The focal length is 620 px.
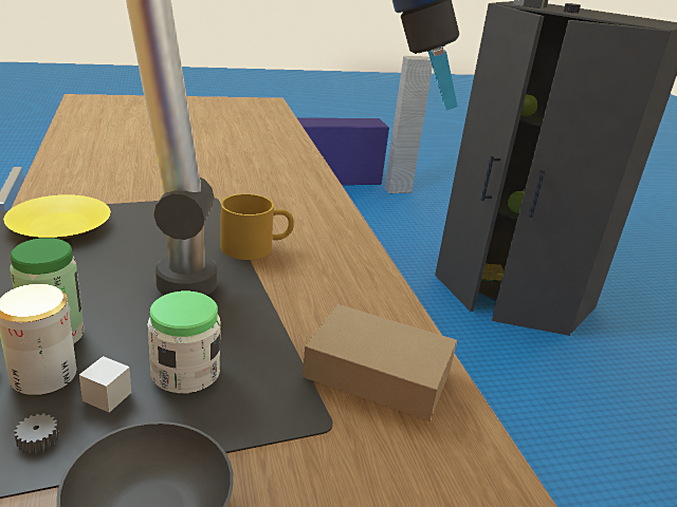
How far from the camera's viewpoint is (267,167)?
141.4cm

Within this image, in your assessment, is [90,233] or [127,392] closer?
[127,392]

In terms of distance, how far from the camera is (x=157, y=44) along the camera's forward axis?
74.7 centimetres

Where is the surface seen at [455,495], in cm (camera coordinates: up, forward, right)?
(-24.8, 64.2, 11.9)

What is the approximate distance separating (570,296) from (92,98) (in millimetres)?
1581

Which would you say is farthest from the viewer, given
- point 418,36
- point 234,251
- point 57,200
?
point 57,200

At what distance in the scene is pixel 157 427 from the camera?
62.7cm

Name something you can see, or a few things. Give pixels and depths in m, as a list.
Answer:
- box [380, 360]: 0.743 m
- can [36, 338]: 0.661 m
- plate [57, 217]: 1.086 m
- mug [250, 228]: 0.998 m

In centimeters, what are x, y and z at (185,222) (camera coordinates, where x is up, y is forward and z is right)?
(4.3, 84.5, -21.0)

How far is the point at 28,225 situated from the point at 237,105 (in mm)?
924

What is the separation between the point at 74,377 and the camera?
733 millimetres

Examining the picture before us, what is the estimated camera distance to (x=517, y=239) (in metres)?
1.957

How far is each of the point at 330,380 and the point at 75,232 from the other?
55.4cm

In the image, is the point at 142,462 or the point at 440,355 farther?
the point at 440,355

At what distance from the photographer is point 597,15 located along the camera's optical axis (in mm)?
1827

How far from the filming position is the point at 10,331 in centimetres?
65.3

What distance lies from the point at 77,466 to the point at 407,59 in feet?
8.026

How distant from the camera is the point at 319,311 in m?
0.916
